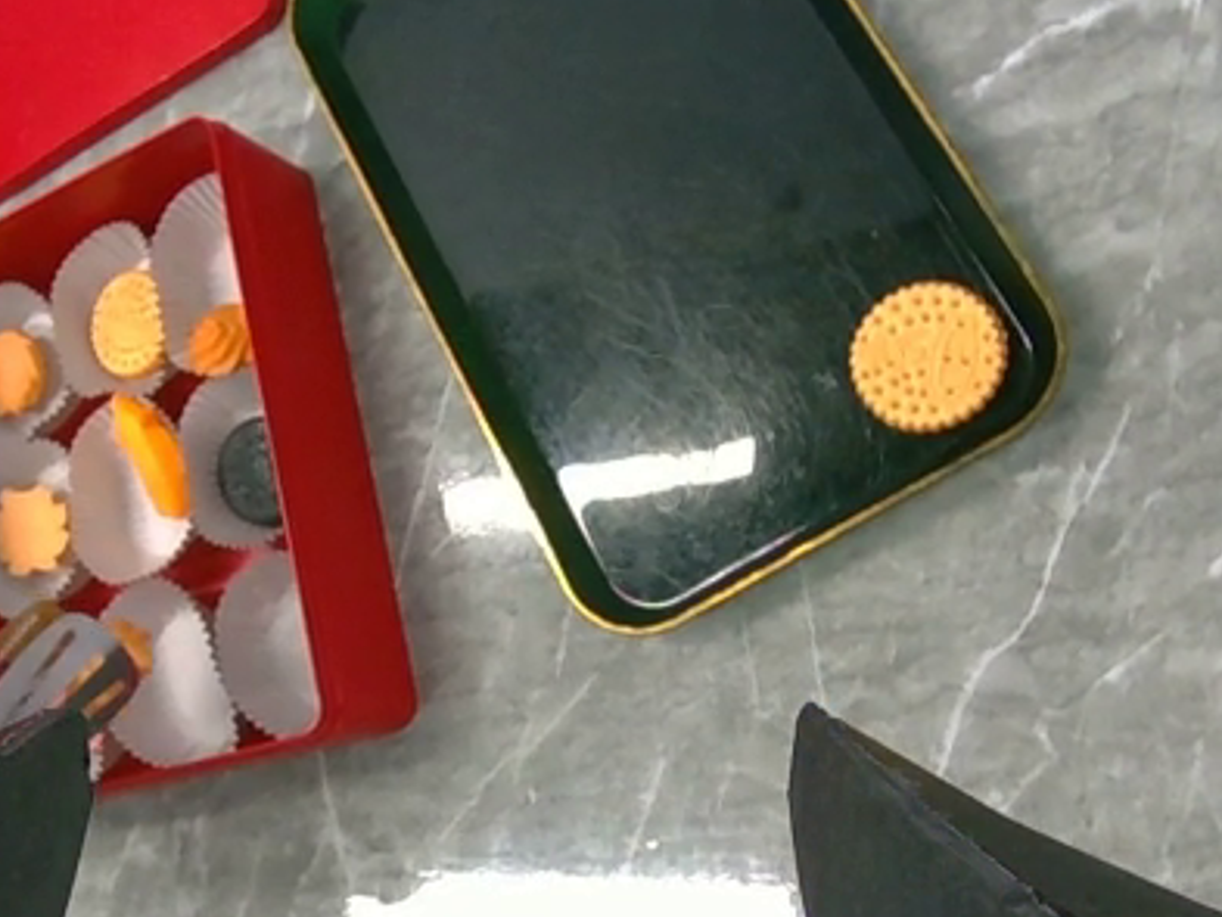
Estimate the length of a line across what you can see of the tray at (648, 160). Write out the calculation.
True size ≈ 18.5 cm
Edge pixels: (429, 312), (885, 51)
Size in the image = √((885 - 429)² + (312 - 51)²) = 525 px
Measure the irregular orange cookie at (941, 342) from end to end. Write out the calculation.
True size ≈ 4.9 cm
Edge pixels: (872, 412), (985, 300)
Size in the image = √((985 - 872)² + (412 - 300)²) = 159 px
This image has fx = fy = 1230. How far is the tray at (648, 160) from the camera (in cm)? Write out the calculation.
Depth = focal length × true size / size in the image = 1230 × 18.5 / 525 = 43.3 cm
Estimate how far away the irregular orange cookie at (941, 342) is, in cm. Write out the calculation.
Depth = focal length × true size / size in the image = 1230 × 4.9 / 159 = 37.9 cm
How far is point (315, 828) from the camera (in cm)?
50.9
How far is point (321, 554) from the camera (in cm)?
45.3
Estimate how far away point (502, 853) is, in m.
0.47
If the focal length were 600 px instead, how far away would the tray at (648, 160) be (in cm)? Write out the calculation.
Depth = focal length × true size / size in the image = 600 × 18.5 / 525 = 21.1 cm
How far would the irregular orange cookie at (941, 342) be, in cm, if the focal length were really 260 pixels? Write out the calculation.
Depth = focal length × true size / size in the image = 260 × 4.9 / 159 = 8.0 cm
